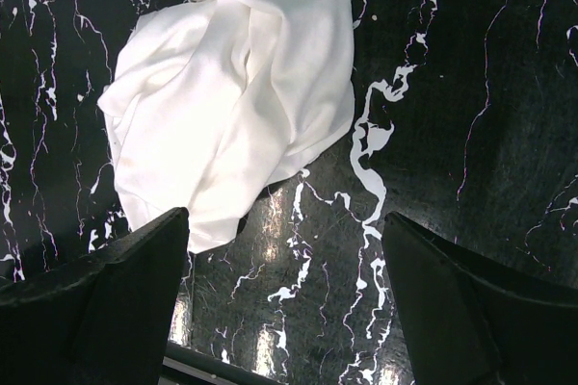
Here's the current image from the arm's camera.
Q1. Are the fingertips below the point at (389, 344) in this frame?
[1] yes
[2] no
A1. [2] no

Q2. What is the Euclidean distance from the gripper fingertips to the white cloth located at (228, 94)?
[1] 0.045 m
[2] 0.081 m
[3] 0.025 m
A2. [2] 0.081 m

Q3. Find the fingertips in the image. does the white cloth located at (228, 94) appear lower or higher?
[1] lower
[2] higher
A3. [2] higher

